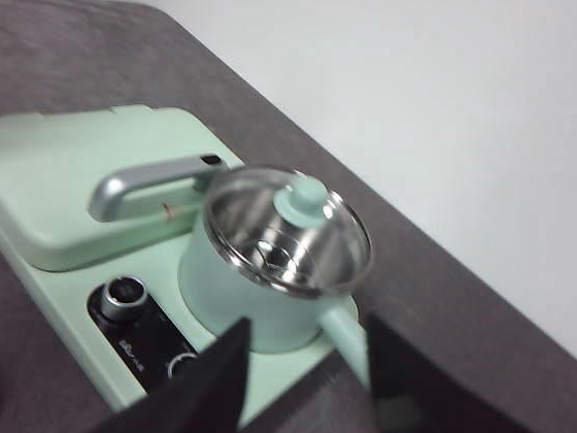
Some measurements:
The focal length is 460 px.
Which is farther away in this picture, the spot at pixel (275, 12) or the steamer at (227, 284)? The spot at pixel (275, 12)
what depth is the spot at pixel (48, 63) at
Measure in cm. 70.5 cm
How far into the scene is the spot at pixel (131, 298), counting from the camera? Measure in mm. 372 mm
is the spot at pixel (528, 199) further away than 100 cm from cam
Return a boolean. False
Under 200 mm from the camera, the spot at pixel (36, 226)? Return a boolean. False
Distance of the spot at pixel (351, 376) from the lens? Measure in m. 0.497 m
